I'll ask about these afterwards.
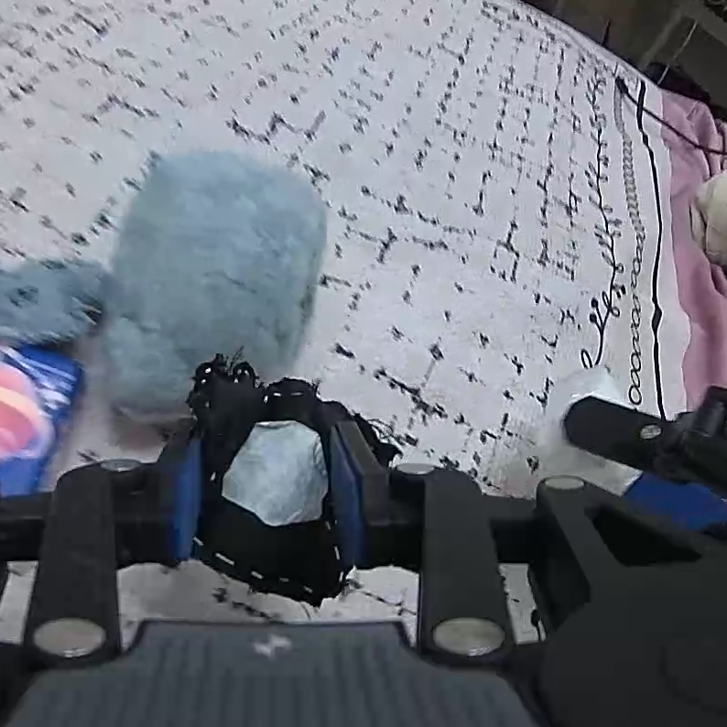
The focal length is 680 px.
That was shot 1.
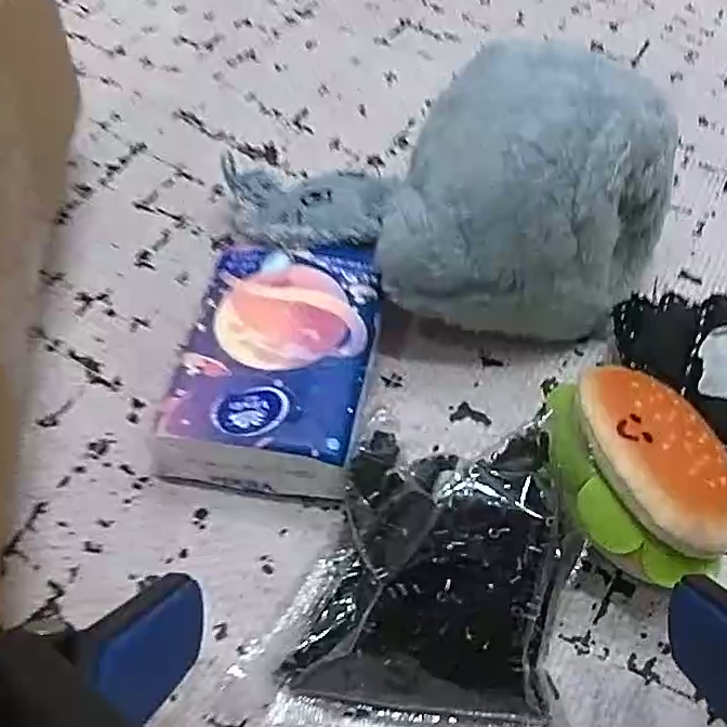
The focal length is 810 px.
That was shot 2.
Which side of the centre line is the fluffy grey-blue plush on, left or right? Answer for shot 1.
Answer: Left
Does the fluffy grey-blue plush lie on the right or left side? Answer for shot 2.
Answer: Right
